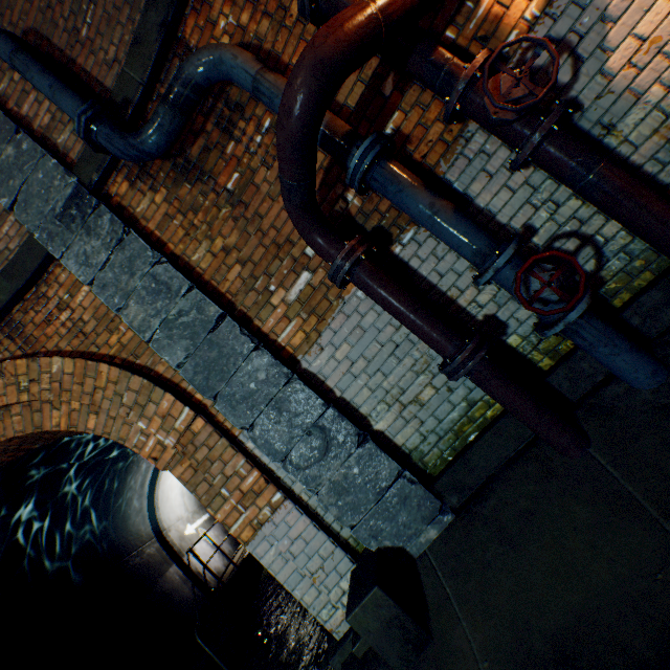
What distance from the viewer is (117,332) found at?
3174mm

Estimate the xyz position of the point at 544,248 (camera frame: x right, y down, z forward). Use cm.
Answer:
(141, -58, 225)

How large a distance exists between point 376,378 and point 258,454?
1.25m

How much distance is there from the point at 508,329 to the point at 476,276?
594 millimetres

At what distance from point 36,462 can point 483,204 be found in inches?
271

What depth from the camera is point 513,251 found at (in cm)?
194

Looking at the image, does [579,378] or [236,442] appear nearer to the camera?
[579,378]

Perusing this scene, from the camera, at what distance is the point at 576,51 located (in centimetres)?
192

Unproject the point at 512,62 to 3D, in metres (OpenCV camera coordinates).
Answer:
(1.09, -1.67, 2.05)

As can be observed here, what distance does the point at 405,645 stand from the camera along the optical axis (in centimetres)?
216

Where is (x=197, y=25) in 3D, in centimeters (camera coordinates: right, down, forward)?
(-112, -251, 272)

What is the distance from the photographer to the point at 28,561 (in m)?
5.54

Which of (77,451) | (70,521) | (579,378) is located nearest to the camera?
(579,378)

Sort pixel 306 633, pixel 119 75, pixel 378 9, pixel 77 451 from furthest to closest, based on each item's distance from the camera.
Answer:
1. pixel 77 451
2. pixel 306 633
3. pixel 119 75
4. pixel 378 9

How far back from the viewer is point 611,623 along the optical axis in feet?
4.91

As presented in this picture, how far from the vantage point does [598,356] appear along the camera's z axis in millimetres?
2008

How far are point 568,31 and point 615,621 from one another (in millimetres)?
3030

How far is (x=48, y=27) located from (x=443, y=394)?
16.2 feet

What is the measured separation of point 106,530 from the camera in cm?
766

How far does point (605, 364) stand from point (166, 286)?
3252 mm

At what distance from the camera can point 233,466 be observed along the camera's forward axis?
2.86m

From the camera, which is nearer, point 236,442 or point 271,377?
point 271,377

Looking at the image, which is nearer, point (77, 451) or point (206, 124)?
point (206, 124)
